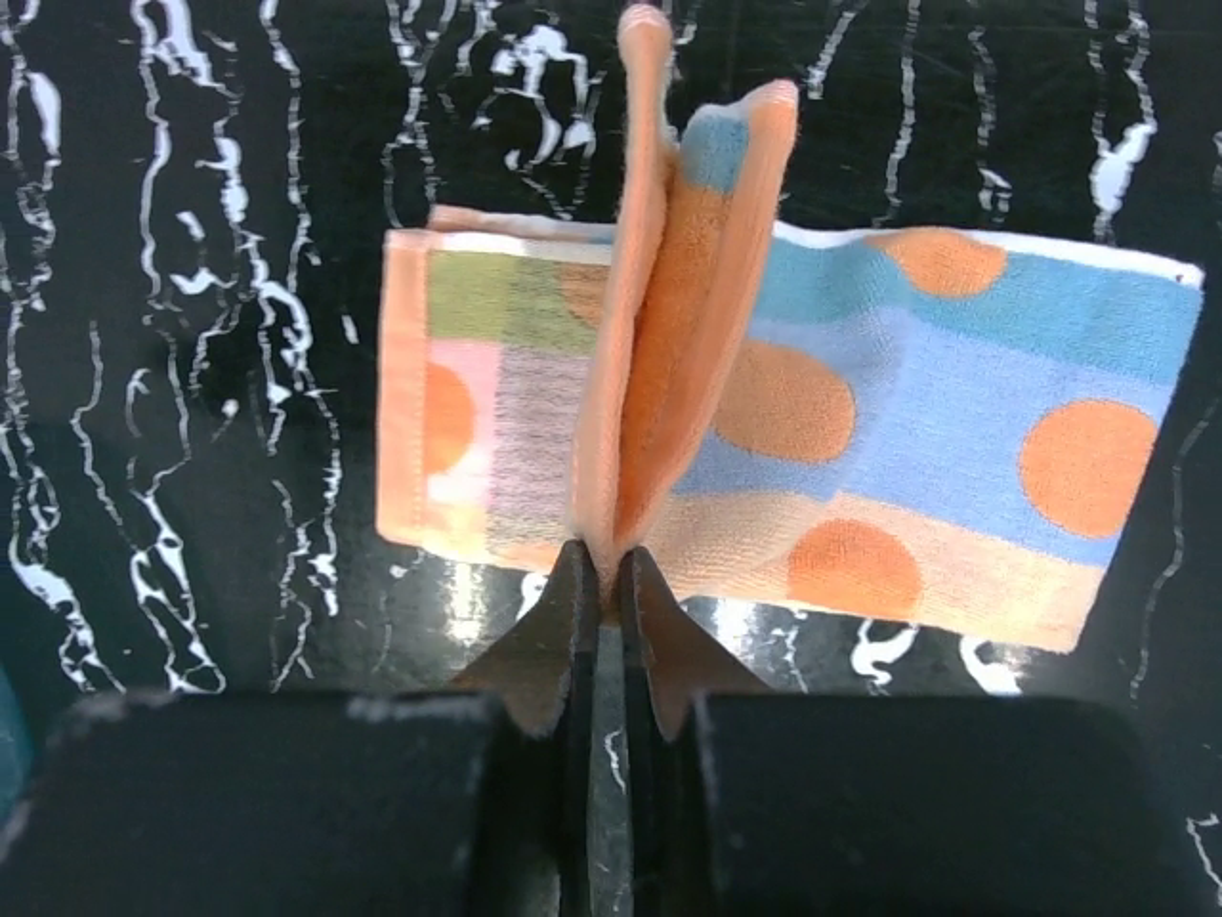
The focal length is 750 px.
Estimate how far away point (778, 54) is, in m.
0.24
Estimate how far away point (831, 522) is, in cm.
26.3
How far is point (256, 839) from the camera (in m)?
0.03
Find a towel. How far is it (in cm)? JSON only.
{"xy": [875, 425], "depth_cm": 25.1}
